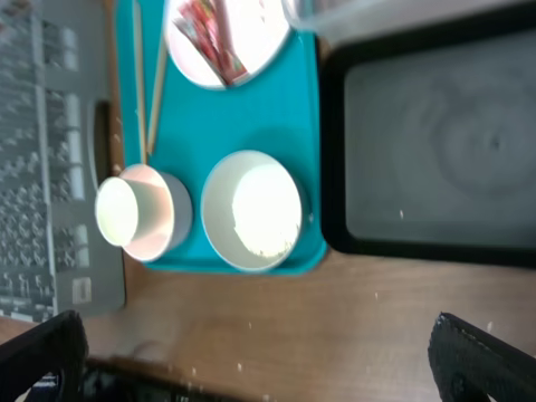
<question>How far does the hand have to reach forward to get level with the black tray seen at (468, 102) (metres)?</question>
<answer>0.233</answer>
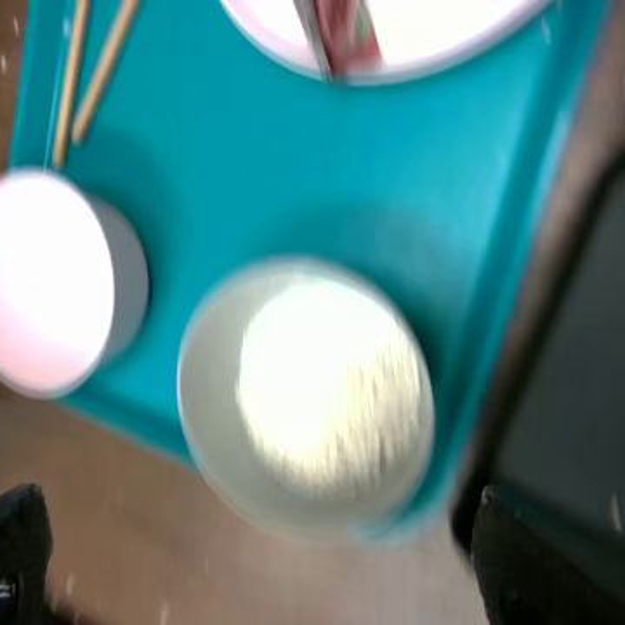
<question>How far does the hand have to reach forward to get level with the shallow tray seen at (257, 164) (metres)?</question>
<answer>0.227</answer>
